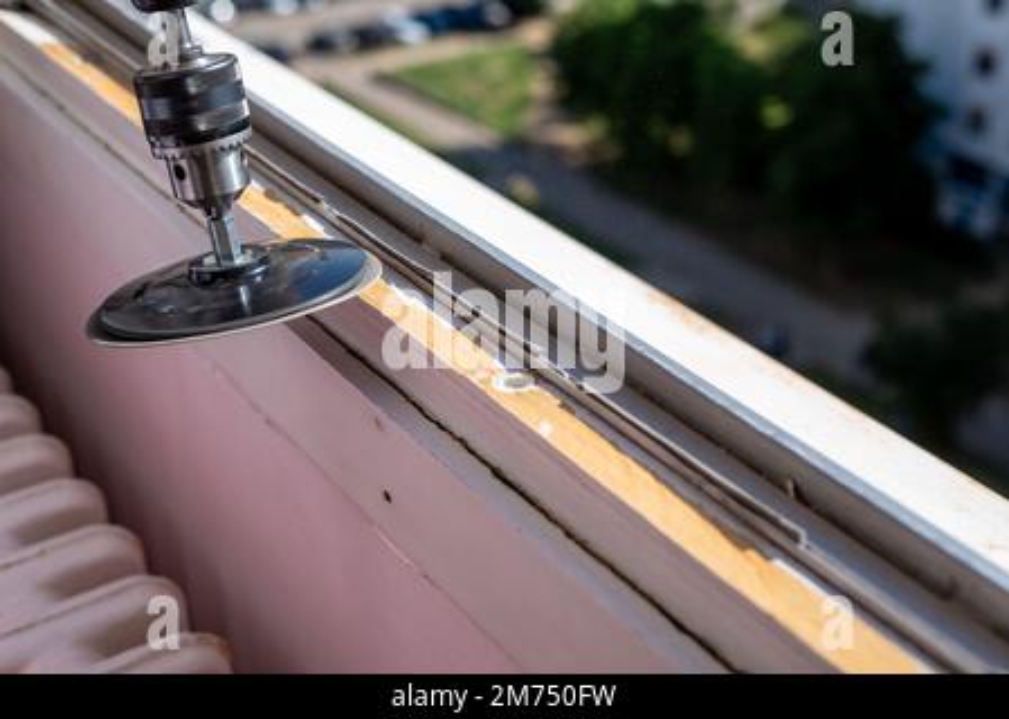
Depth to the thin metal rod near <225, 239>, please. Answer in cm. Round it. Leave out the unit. 84
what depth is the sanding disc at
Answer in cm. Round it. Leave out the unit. 81
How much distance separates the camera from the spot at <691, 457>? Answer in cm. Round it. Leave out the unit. 75
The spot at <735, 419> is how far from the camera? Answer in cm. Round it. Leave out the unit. 75
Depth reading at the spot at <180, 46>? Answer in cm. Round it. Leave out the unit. 81
